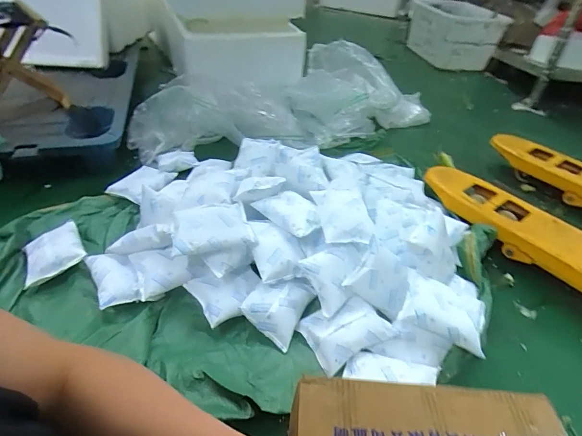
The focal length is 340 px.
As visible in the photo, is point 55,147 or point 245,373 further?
point 55,147

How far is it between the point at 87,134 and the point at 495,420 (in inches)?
40.76

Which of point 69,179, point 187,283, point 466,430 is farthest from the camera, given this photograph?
point 69,179

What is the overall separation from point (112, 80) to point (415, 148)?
4.021ft

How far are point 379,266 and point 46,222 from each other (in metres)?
0.755

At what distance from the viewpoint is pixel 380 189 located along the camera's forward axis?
807 millimetres

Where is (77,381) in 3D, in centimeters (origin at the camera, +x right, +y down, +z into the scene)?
(-17.2, 13.2, 27.7)

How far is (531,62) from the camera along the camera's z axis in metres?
1.816

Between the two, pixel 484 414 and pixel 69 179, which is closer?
pixel 484 414

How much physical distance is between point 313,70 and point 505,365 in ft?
3.694

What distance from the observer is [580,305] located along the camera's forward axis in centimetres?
78.4

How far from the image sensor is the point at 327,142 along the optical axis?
1.127 m

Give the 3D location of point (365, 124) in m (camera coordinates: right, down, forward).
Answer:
(0.276, -0.346, 1.267)

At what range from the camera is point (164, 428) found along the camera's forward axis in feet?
0.910

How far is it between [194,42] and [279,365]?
3.136 ft

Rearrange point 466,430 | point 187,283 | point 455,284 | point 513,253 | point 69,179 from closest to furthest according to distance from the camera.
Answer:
point 466,430, point 187,283, point 455,284, point 513,253, point 69,179

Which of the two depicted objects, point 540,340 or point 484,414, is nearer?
point 484,414

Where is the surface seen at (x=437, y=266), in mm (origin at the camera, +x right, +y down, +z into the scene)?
(292, 96, 681)

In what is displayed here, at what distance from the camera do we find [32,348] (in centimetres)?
27.0

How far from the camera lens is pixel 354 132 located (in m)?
1.205

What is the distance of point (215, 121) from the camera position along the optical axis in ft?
3.493

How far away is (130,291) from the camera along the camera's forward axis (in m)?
0.662

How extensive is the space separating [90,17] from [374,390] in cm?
134.7
